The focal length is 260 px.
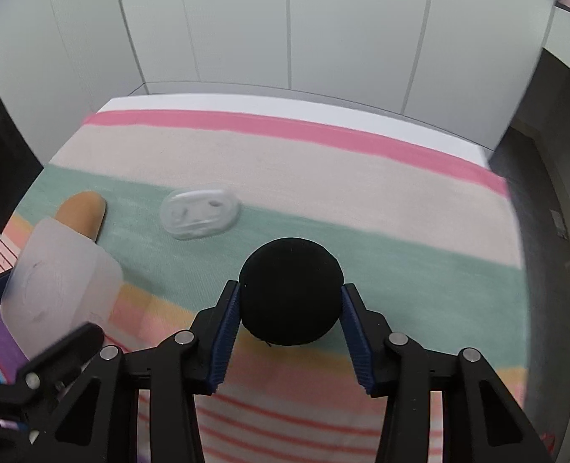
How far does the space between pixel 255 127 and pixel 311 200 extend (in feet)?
0.34

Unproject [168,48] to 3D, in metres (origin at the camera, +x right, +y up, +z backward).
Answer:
(-0.572, 0.881, -0.934)

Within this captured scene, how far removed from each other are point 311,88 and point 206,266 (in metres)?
0.99

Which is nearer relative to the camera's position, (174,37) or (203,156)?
(203,156)

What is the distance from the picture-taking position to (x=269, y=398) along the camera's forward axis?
0.399 ft

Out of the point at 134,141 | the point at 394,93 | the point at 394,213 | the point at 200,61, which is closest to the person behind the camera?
the point at 394,213

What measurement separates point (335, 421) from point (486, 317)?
0.12m

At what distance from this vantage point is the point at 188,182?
0.667ft

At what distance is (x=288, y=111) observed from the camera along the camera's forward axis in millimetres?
251

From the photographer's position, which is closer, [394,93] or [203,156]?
[203,156]

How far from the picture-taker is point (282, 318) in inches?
4.34

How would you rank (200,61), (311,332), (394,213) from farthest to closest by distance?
(200,61)
(394,213)
(311,332)

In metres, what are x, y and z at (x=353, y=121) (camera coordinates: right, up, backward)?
(0.070, 0.112, -0.241)

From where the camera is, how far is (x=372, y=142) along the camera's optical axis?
8.79 inches

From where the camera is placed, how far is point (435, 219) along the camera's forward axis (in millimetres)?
177

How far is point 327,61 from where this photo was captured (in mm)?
806

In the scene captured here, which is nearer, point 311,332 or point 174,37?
point 311,332

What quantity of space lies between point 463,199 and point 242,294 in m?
0.20

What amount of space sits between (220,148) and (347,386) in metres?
0.21

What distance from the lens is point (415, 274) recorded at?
156 millimetres

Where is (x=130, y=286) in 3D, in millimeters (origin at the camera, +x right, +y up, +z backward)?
(-109, -39, -156)

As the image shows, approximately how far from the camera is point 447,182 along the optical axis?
197 mm

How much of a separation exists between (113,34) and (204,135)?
131.0 cm
